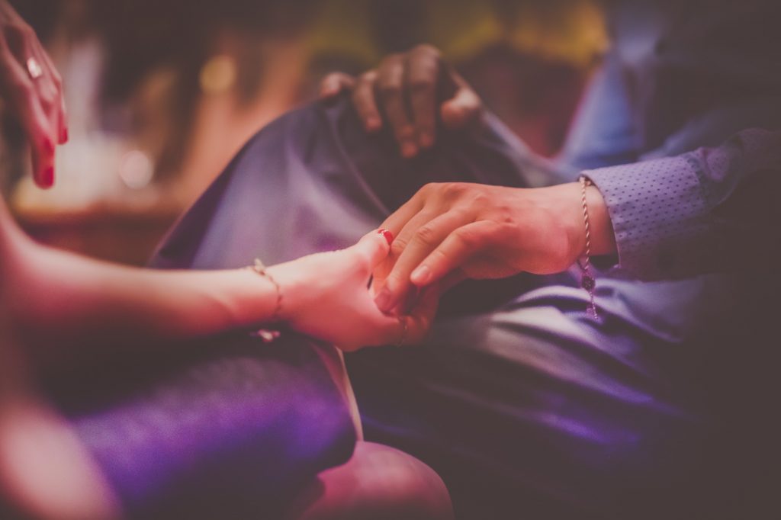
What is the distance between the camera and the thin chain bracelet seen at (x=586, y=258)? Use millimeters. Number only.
475

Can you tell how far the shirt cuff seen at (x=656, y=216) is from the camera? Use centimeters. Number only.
47.6

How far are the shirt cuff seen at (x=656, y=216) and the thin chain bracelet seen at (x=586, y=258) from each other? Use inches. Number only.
2.3

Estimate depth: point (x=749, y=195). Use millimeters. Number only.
471

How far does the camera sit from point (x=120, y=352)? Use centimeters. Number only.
35.9

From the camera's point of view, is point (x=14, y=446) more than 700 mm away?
No.

